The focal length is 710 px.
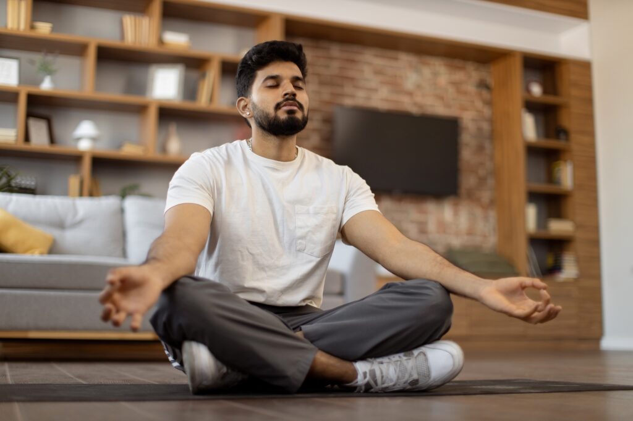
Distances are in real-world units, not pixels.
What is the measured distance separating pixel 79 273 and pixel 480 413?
252cm

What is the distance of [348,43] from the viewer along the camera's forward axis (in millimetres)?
5961

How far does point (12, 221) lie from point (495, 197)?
413 centimetres

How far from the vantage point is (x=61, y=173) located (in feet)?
16.4

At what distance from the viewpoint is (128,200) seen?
14.2ft

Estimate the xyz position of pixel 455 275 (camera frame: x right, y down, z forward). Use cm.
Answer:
(33, 15, 169)

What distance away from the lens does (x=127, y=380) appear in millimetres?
2199

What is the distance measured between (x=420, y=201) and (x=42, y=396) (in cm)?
475

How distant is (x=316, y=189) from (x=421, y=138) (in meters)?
4.14

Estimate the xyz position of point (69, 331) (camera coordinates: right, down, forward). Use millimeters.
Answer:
(-1187, 584, 3412)

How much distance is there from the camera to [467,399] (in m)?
1.62

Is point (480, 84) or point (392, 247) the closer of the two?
point (392, 247)

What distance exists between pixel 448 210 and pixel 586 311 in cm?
143

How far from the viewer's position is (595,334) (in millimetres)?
5992

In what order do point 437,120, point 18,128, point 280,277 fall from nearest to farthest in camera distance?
1. point 280,277
2. point 18,128
3. point 437,120

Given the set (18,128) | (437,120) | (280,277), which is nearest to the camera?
(280,277)

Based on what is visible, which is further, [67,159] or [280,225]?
[67,159]

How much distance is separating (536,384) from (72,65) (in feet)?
13.7

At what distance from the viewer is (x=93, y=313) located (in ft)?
11.3

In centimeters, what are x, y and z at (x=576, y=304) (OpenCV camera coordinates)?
(217, 79, 591)

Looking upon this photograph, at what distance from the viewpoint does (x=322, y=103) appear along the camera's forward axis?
229 inches

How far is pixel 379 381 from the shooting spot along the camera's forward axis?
1688 millimetres
